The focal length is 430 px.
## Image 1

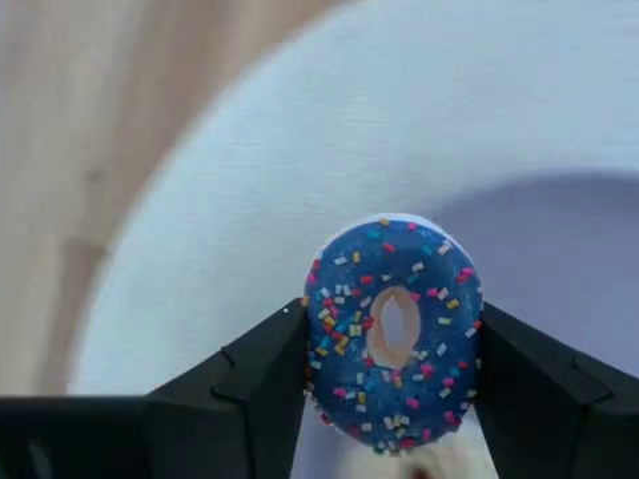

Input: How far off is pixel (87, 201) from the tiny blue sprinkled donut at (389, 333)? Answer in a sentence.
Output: As the crow flies, the tiny blue sprinkled donut at (389, 333) to pixel (87, 201) is 124 mm.
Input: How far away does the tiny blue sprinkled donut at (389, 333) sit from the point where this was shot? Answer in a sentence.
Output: The tiny blue sprinkled donut at (389, 333) appears at a camera distance of 90 mm.
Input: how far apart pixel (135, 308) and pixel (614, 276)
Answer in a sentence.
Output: As the crow flies, pixel (135, 308) to pixel (614, 276) is 162 mm.
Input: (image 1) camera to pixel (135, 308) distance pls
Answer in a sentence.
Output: Relative to the camera, pixel (135, 308) sits at a depth of 155 mm.
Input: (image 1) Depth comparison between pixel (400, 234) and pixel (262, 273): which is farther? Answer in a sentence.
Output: Measured from the camera, the farther of pixel (400, 234) and pixel (262, 273) is pixel (262, 273).
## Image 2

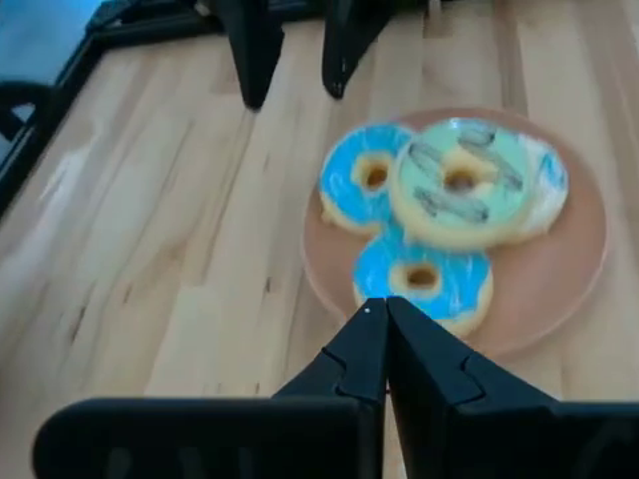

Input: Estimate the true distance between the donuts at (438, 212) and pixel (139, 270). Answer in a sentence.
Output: In the real scene, the donuts at (438, 212) and pixel (139, 270) are separated by 244 mm, point to point.
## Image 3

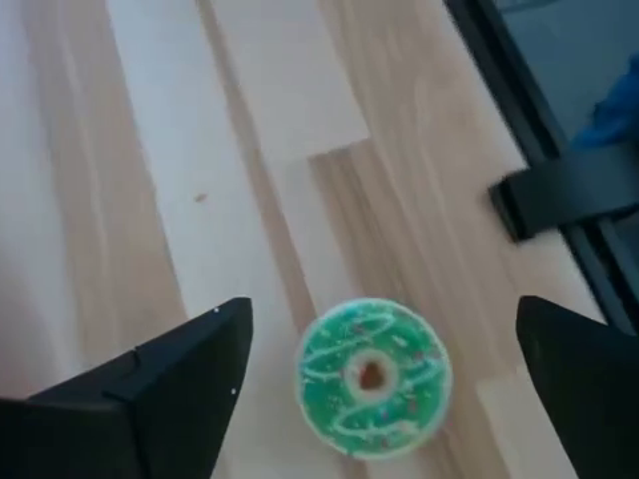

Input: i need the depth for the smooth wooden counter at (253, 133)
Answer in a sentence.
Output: From the lens, the smooth wooden counter at (253, 133) is about 166 mm away.
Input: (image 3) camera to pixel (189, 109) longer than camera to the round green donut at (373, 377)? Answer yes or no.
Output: yes
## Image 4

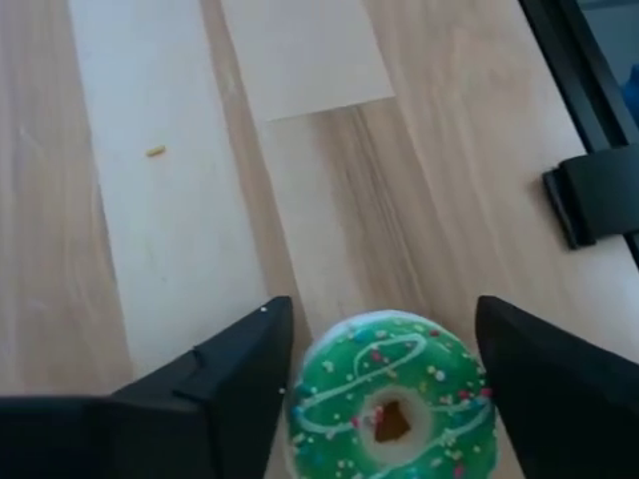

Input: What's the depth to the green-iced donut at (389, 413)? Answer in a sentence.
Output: The estimated depth of the green-iced donut at (389, 413) from the camera is 94 mm.
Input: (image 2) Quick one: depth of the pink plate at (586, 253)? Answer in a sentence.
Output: Along the camera's viewing axis, the pink plate at (586, 253) is 249 mm out.
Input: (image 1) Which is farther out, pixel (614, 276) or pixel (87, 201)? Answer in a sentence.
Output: Of pixel (614, 276) and pixel (87, 201), the more distant from the viewpoint is pixel (87, 201).
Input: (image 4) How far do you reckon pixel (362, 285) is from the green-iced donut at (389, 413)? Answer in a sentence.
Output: Between pixel (362, 285) and the green-iced donut at (389, 413), the distance is 29 mm.
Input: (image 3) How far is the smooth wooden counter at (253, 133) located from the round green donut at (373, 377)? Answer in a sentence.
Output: The smooth wooden counter at (253, 133) and the round green donut at (373, 377) are 99 mm apart.
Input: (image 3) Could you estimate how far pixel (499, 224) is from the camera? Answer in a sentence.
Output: From the lens, pixel (499, 224) is about 151 mm away.
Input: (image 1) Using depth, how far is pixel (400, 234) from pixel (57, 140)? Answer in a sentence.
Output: Pixel (57, 140) lies at a distance from pixel (400, 234) of about 135 mm.
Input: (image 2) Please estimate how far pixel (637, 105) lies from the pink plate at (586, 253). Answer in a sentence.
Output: Pixel (637, 105) and the pink plate at (586, 253) sit about 140 mm from each other.
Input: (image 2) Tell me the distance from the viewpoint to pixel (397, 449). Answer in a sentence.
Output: In camera coordinates, pixel (397, 449) has a depth of 233 mm.
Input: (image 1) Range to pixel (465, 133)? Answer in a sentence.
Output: Along the camera's viewing axis, pixel (465, 133) is 143 mm out.
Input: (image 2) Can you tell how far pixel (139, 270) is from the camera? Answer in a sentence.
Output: The distance from the camera to pixel (139, 270) is 352 mm.
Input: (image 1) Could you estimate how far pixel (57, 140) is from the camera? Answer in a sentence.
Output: From the lens, pixel (57, 140) is about 160 mm away.
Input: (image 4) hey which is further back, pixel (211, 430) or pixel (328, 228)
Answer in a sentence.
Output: Between pixel (211, 430) and pixel (328, 228), the object deeper in the scene is pixel (328, 228).
